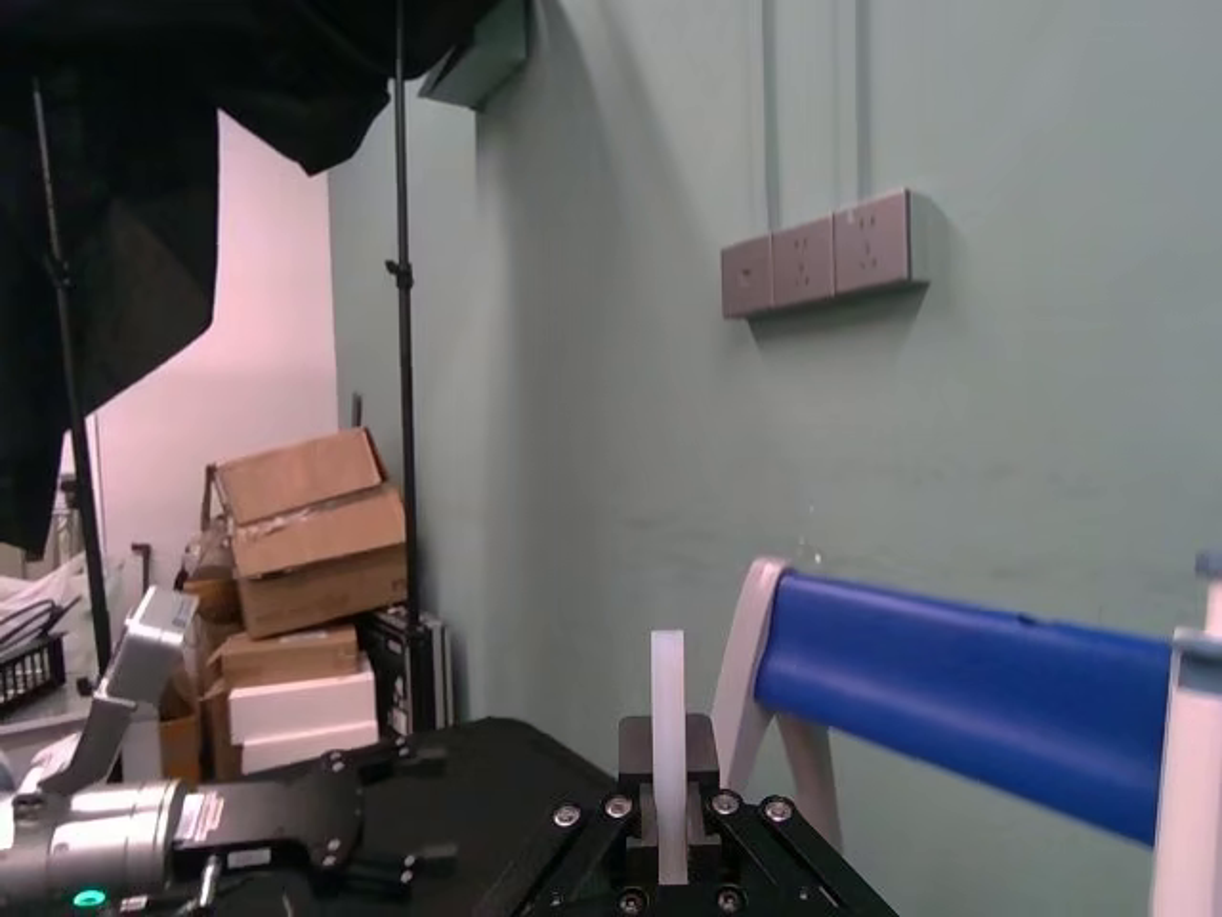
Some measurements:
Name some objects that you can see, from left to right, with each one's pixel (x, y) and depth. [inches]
black basket: [27, 673]; 43.8 in
black cloth: [134, 90]; 43.3 in
brown cardboard box: [180, 719]; 81.6 in
brown cardboard box: [226, 765]; 75.8 in
brown cardboard box: [243, 661]; 65.4 in
white box: [256, 755]; 62.8 in
white box: [258, 713]; 63.6 in
brown cardboard box: [319, 528]; 69.4 in
black tripod stand: [422, 717]; 58.0 in
black cloth: [501, 780]; 29.2 in
wall power socket: [881, 243]; 28.8 in
blue and white rack: [1121, 734]; 10.3 in

